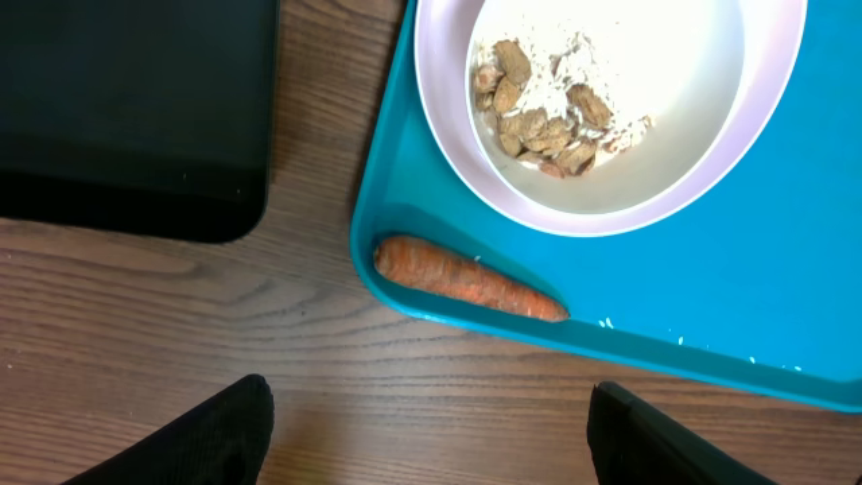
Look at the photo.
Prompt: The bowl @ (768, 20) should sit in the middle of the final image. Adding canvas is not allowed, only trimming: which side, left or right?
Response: Left.

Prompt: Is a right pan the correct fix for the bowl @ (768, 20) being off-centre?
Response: Yes.

